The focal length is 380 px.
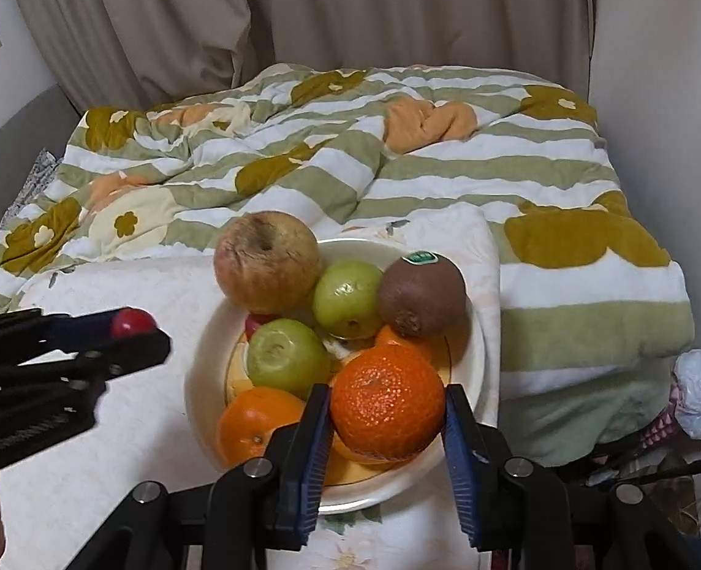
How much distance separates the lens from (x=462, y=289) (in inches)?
8.21

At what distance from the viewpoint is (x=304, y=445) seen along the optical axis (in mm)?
84

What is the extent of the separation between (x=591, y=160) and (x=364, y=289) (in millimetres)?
629

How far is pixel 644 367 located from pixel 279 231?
1.598 ft

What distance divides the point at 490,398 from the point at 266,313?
0.152 metres

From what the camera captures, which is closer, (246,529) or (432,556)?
(246,529)

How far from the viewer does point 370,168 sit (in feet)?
2.318

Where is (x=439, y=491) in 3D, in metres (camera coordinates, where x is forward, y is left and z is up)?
(0.192, -0.050, -0.121)

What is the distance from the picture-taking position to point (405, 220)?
339 millimetres

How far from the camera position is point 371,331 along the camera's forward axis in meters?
0.244

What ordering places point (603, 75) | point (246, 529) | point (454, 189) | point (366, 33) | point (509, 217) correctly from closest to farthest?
point (246, 529)
point (509, 217)
point (454, 189)
point (603, 75)
point (366, 33)

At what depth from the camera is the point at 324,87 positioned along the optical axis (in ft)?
3.400

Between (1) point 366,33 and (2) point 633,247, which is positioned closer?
(2) point 633,247

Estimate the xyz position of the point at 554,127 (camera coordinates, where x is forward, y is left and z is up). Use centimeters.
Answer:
(69.6, -44.3, 35.8)

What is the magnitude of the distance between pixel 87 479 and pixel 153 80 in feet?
4.816

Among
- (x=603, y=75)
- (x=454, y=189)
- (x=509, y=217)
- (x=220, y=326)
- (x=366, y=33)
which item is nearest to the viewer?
(x=220, y=326)

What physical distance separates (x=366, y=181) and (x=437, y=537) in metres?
0.621

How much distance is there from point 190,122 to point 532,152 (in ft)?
3.096

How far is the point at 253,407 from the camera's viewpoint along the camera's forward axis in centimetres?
18.6

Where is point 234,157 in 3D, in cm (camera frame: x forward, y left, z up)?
(81.7, 27.3, 29.8)

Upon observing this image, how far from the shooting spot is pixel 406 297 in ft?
0.664

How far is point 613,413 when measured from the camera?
419mm

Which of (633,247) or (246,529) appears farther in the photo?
(633,247)
